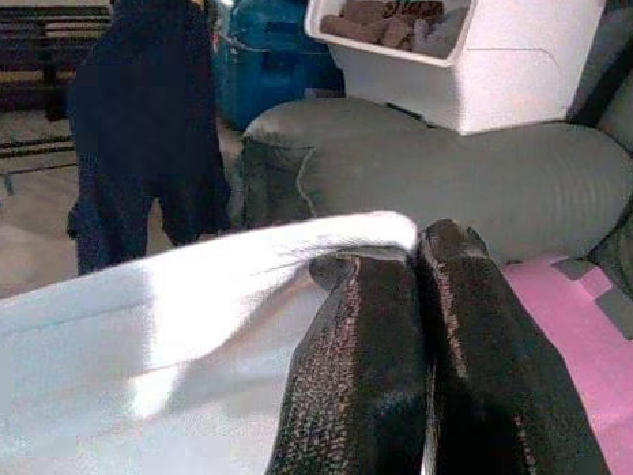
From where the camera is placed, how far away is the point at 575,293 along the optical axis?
71.9cm

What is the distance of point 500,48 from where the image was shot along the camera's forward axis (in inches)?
29.69

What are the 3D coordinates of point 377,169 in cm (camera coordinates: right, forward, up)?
(8.0, 72.1, 8.8)

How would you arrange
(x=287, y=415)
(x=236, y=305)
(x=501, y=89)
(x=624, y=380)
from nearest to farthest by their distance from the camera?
(x=287, y=415) < (x=236, y=305) < (x=624, y=380) < (x=501, y=89)

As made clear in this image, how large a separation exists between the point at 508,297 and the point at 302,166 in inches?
27.67

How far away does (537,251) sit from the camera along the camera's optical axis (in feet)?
2.589

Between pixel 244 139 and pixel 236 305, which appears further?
pixel 244 139

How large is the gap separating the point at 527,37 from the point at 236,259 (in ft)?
2.660

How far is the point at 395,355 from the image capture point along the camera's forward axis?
6.3 centimetres

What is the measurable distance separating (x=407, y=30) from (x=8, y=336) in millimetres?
817

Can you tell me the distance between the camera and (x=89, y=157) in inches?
23.56

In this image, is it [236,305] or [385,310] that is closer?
[385,310]

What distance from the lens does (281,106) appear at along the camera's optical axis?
893 millimetres

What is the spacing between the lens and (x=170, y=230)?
844mm

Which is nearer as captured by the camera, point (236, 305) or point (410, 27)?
point (236, 305)

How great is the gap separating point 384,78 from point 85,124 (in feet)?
1.510

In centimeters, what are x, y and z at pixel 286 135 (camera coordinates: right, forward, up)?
(-4.4, 83.2, 15.2)

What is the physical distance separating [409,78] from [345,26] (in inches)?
5.74

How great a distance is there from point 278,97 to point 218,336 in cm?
92.6

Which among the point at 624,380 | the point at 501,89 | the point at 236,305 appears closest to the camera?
the point at 236,305

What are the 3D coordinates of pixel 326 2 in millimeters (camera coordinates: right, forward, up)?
(16, 907, 386)

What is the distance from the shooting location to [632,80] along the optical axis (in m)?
0.904

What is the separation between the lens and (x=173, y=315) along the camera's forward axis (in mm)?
99
